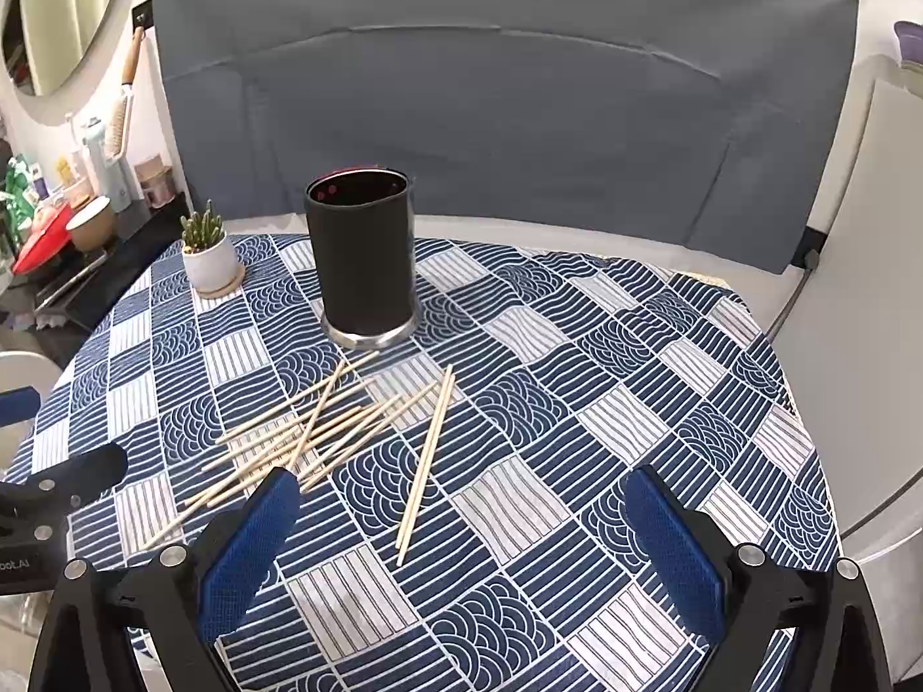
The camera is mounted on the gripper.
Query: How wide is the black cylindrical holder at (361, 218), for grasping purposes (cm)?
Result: 9.6cm
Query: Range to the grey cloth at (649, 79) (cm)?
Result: 42.0cm
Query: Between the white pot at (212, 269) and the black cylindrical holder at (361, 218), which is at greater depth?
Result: the white pot
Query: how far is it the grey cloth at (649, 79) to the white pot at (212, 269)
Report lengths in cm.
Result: 65.7cm
